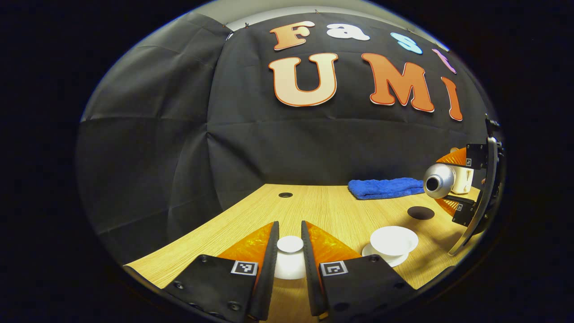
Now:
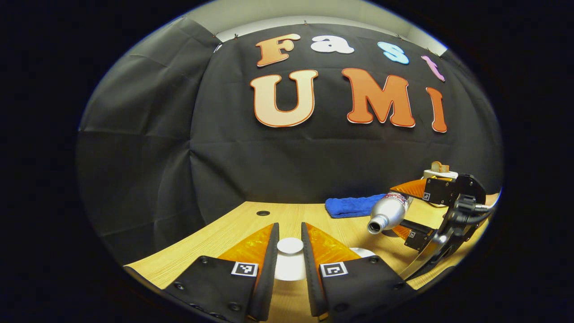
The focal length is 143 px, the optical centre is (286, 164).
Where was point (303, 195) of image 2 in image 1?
[326, 177]
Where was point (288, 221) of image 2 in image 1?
[312, 203]
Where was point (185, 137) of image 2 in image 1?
[202, 120]
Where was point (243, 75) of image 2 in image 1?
[260, 58]
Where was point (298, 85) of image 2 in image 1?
[319, 66]
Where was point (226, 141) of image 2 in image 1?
[246, 122]
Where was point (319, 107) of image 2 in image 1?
[341, 87]
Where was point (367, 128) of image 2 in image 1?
[389, 110]
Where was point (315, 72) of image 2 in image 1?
[335, 55]
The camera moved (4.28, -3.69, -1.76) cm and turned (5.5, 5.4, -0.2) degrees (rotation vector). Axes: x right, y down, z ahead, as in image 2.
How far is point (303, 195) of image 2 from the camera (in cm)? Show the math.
Match in image 1: (326, 177)
Lens distortion: small
Without the rotation = (326, 177) rotated by (-5.5, -5.4, 0.2) degrees = (312, 191)
Shift in x = 312 - 303 = 9 px, too small to triangulate
Depth ~ 67.3 cm
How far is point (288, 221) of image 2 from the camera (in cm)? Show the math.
Match in image 1: (312, 203)
Lens distortion: too large to triangulate
Depth ~ 48.9 cm
